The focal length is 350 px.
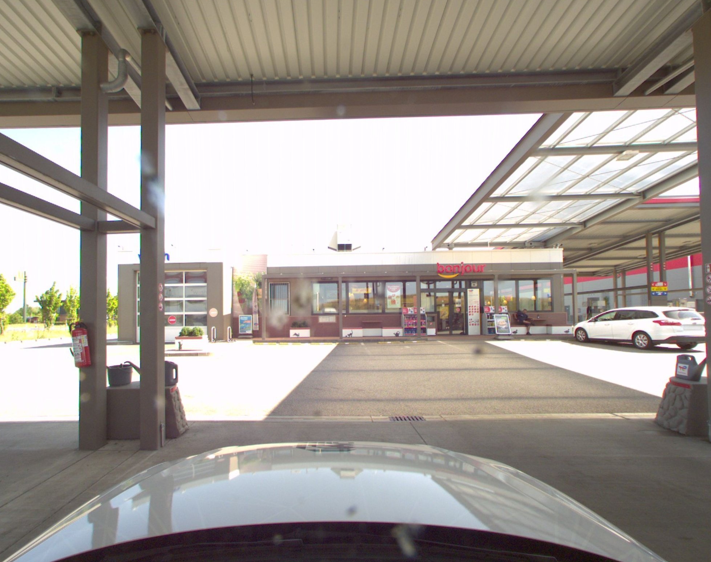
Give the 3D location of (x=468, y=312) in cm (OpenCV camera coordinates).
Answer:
(569, 163, 1872)

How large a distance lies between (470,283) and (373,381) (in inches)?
504

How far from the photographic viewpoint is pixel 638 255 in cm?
2969

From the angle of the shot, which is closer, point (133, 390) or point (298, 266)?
point (133, 390)

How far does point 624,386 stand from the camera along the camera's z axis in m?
7.20

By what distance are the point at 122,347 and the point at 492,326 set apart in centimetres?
1758

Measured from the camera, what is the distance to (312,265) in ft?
60.6

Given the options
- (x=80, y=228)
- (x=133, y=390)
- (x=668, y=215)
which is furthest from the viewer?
(x=668, y=215)

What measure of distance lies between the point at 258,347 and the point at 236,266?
18.6ft

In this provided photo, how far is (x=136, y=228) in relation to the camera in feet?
12.6

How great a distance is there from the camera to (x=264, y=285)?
18.0m

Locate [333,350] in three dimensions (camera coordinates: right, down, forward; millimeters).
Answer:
(-870, 2604, 13128)

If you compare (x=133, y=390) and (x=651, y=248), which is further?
(x=651, y=248)

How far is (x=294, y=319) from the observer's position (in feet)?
59.3

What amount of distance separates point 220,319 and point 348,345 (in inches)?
248

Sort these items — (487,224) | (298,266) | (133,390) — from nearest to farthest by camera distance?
(133,390), (487,224), (298,266)

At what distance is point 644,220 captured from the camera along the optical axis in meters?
21.1

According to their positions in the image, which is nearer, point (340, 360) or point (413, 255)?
point (340, 360)

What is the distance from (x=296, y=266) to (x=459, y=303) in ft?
28.7

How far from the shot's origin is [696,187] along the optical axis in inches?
176

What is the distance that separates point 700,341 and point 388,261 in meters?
14.7

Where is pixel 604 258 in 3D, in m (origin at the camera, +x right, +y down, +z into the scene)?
(19.06, -1.58, 29.61)

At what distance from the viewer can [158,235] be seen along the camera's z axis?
152 inches
